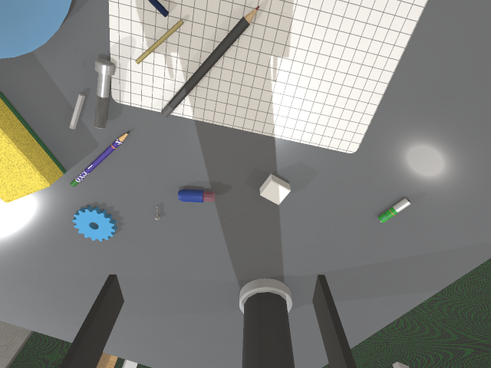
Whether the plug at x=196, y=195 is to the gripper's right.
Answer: No
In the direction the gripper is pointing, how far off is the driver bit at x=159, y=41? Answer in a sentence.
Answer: Counting only the direction the gripper points, the driver bit at x=159, y=41 is ahead of the jaw tips by 0.217 metres.
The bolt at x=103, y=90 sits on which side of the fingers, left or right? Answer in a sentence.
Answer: The bolt at x=103, y=90 is positioned to the gripper's left.
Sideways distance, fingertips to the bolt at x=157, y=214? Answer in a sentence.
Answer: For the fingers to line up with the bolt at x=157, y=214, the hand should shift 0.107 metres left.
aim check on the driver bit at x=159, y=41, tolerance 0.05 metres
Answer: No
